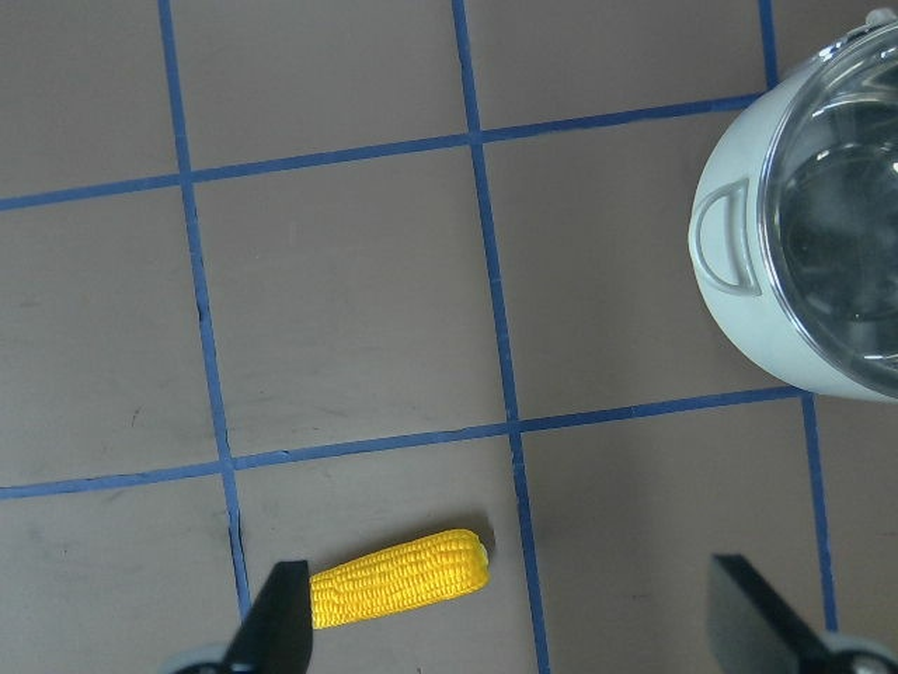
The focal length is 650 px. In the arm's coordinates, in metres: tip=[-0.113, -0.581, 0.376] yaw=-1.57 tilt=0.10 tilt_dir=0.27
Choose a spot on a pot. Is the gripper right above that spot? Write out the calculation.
Pot: pixel (744, 311)
Going straight down, the gripper lands at: (480, 403)
Error right in the picture ≈ 0.180 m
Error up in the picture ≈ 0.072 m
Picture right, in the arm's axes = (cos(yaw), sin(yaw)) = (cos(-1.57), sin(-1.57)) = (0.001, -1.000)
Picture up, in the arm's axes = (-sin(yaw), cos(yaw)) = (1.000, 0.001)
Move = error right · picture right + error up · picture up = 0.180 · (0.001, -1.000) + 0.072 · (1.000, 0.001) = (0.072, -0.180) m
Goal = tip + move = (-0.113, -0.581) + (0.072, -0.180) = (-0.041, -0.761) m
Length of the move = √(0.072² + (-0.180)²) = 0.194 m
Lined up (within 0.02 m)? 0.194 ≥ 0.02, so no
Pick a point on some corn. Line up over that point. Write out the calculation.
Corn: pixel (400, 579)
Going straight down, the gripper lands at: (480, 403)
Error right in the picture ≈ -0.063 m
Error up in the picture ≈ -0.128 m
Picture right, in the arm's axes = (cos(yaw), sin(yaw)) = (cos(-1.57), sin(-1.57)) = (0.001, -1.000)
Picture up, in the arm's axes = (-sin(yaw), cos(yaw)) = (1.000, 0.001)
Move = error right · picture right + error up · picture up = -0.063 · (0.001, -1.000) + (-0.128) · (1.000, 0.001) = (-0.128, 0.063) m
Goal = tip + move = (-0.113, -0.581) + (-0.128, 0.063) = (-0.241, -0.518) m
Length of the move = √((-0.128)² + 0.063²) = 0.143 m
Lined up already (within 0.02 m)? 0.143 ≥ 0.02, so no
